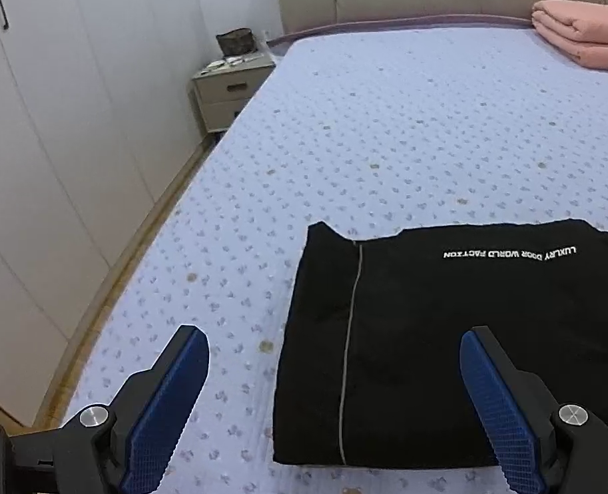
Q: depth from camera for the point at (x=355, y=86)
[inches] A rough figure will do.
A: That's 48 inches.
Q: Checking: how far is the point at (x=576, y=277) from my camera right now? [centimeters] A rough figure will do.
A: 44 centimeters, roughly.
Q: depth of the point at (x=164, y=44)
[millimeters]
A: About 1774 millimeters from the camera.
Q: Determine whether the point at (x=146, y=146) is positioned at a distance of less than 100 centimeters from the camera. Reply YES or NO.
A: NO
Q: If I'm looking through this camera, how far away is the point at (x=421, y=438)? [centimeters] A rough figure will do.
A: The point at (x=421, y=438) sits about 38 centimeters away.
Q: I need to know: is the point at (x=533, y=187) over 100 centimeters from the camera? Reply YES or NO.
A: NO
